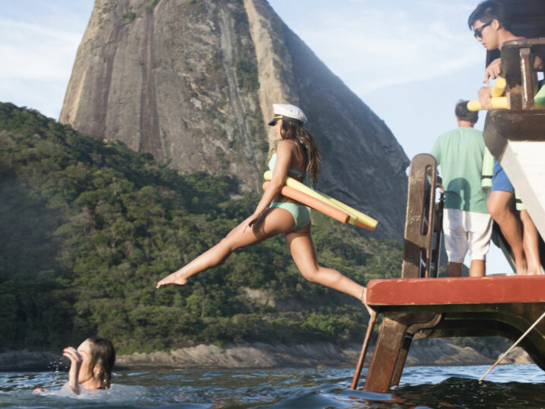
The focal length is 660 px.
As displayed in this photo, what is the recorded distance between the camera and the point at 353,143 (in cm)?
6629

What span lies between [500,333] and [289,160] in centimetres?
334

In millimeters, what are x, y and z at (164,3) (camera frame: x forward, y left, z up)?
(64342, 10478, 19486)

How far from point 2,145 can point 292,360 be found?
21.3 meters

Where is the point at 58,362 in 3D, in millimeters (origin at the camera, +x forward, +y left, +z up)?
(26644, 8506, -6297)

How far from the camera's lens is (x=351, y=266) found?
46.1 meters

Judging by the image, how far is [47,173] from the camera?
126 feet

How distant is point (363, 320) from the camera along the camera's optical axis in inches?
1546

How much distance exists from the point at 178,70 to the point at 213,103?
173 inches

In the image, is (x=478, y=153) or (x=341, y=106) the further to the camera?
(x=341, y=106)

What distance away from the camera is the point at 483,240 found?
5844 millimetres

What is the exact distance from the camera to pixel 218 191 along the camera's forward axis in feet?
166

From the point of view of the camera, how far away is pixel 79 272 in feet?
110

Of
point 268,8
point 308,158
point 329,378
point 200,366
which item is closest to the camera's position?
point 308,158

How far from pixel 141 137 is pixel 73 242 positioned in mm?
22305

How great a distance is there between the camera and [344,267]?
43.7 meters

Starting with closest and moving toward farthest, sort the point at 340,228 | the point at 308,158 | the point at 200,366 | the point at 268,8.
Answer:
the point at 308,158, the point at 200,366, the point at 340,228, the point at 268,8

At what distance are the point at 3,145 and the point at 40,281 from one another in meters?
12.1

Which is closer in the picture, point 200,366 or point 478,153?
point 478,153

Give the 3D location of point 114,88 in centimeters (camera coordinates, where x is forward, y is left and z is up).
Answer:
(5876, 1392, 1023)

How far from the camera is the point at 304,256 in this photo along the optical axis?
4.93 metres

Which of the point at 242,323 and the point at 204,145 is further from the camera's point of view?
the point at 204,145

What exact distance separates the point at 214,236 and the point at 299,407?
35.6 meters
